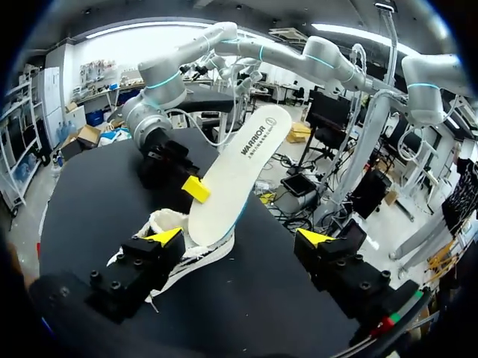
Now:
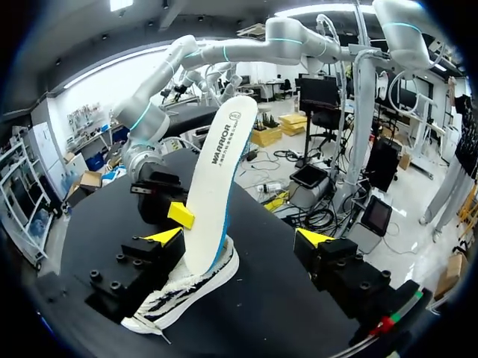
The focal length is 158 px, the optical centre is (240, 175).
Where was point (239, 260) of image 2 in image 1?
[234, 242]
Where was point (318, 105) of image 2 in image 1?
[326, 122]
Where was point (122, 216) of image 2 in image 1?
[124, 178]
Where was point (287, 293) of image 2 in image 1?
[271, 278]
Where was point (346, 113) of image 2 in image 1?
[349, 138]
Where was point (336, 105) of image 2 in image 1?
[343, 127]
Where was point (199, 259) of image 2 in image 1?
[210, 231]
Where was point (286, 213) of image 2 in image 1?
hidden
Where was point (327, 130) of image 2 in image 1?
[326, 147]
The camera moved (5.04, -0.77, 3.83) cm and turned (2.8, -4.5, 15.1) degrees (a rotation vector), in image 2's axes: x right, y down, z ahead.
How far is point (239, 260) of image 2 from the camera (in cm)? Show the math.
In image 1: (234, 242)
Lens distortion: too large to triangulate
Estimated depth: about 24.7 cm
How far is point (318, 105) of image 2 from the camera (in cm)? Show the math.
In image 1: (326, 122)
Lens distortion: too large to triangulate
Estimated depth: about 125.3 cm
